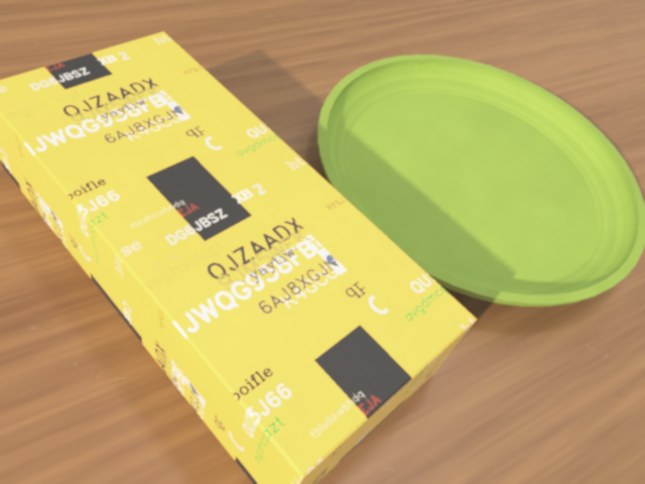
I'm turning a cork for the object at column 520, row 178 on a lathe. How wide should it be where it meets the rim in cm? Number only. 18.6
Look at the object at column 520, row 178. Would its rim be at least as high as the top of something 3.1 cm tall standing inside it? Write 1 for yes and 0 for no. 0
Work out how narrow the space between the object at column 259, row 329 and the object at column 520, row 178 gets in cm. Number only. 1.9
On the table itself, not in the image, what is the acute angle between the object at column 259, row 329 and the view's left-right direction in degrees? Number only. 47
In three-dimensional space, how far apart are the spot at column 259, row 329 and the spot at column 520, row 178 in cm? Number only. 21.8
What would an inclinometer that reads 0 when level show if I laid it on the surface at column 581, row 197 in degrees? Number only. 0
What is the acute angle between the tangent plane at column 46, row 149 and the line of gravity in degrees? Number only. 90
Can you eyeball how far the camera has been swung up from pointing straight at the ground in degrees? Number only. 40
